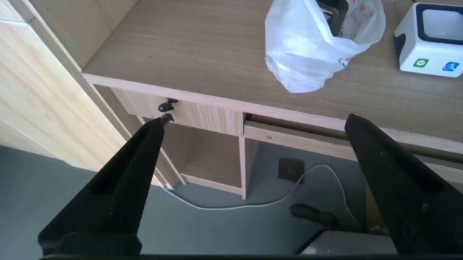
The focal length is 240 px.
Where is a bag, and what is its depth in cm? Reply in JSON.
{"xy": [317, 40], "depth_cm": 31.1}
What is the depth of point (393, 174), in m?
0.090
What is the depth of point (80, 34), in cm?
43.2
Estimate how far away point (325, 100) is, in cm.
39.5
